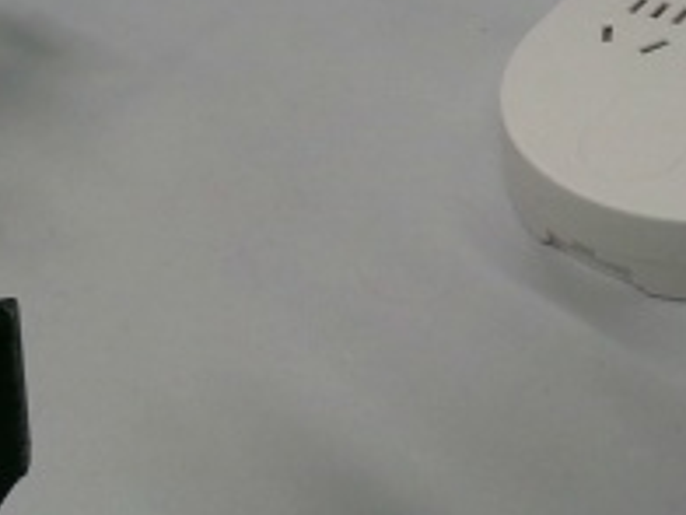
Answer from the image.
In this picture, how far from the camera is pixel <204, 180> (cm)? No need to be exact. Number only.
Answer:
26
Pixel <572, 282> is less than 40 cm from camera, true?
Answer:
yes
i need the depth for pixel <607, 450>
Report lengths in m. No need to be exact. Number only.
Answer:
0.17
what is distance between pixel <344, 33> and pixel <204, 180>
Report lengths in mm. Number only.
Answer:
85
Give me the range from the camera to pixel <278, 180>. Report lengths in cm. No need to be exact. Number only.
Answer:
25
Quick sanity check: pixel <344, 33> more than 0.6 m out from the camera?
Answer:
no
